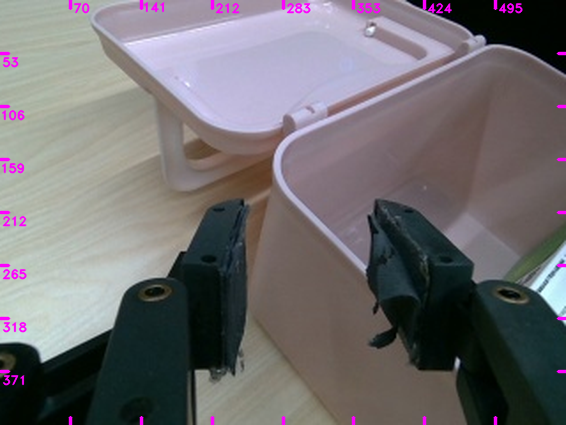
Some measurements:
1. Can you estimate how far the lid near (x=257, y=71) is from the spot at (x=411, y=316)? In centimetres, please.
20.8 cm
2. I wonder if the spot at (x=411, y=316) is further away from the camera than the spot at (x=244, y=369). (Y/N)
N
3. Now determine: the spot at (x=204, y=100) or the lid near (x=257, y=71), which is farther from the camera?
the lid near (x=257, y=71)
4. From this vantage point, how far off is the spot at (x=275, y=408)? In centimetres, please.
21.2 cm
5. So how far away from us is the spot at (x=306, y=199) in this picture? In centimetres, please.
21.4 cm
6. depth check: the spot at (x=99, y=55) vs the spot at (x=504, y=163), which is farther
the spot at (x=99, y=55)
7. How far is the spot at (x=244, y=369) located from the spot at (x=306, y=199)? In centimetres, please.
10.4 cm
